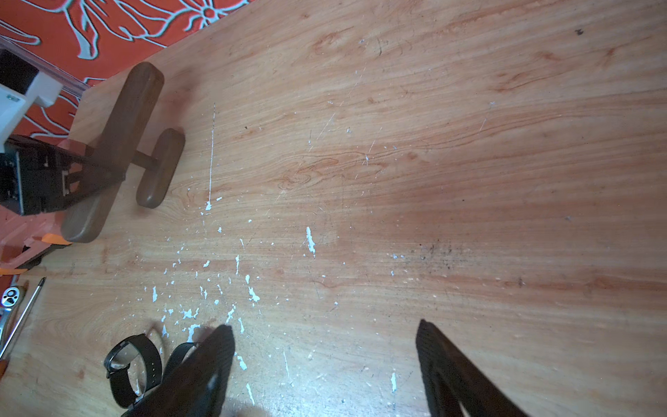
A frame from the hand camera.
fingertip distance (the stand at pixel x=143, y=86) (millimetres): 386
